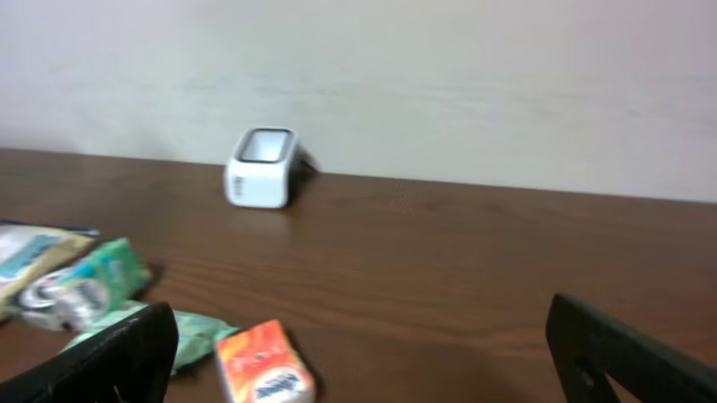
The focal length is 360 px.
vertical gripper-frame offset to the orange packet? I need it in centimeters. 14.3 down
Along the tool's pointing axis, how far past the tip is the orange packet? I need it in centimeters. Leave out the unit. 10.6
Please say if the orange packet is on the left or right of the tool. left
